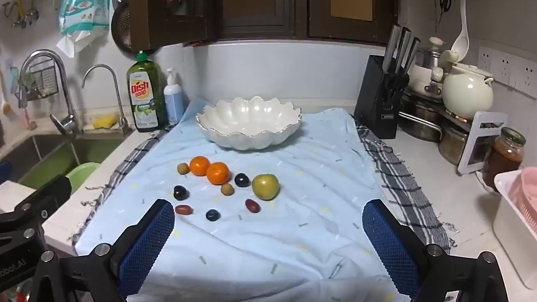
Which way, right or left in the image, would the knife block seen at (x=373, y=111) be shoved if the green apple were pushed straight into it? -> right
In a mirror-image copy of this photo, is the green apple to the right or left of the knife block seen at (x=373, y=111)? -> right
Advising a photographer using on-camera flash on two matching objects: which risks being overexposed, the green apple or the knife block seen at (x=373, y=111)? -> the green apple
